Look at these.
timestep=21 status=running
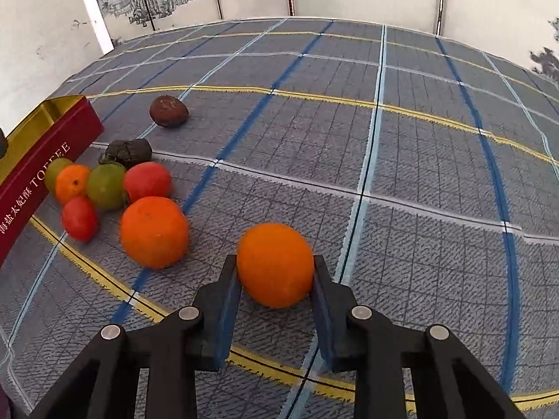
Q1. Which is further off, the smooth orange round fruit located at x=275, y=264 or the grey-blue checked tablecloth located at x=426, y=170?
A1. The grey-blue checked tablecloth.

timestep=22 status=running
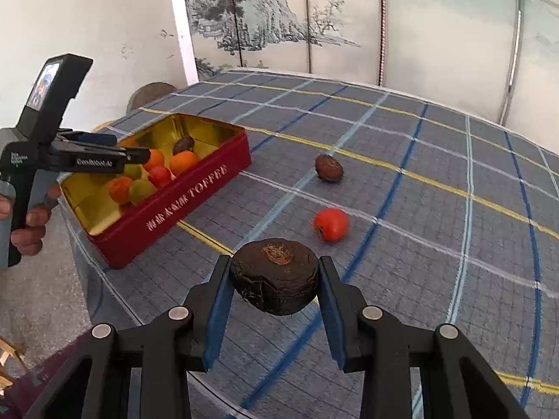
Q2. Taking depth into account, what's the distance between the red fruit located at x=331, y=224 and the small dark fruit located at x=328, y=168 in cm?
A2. 9.4 centimetres.

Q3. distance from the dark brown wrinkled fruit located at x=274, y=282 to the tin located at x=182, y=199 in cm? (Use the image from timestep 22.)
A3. 21.3 centimetres.

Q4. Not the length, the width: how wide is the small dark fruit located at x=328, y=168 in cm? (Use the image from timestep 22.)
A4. 3.9 centimetres.

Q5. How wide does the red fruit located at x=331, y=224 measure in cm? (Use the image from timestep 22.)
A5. 3.4 centimetres.

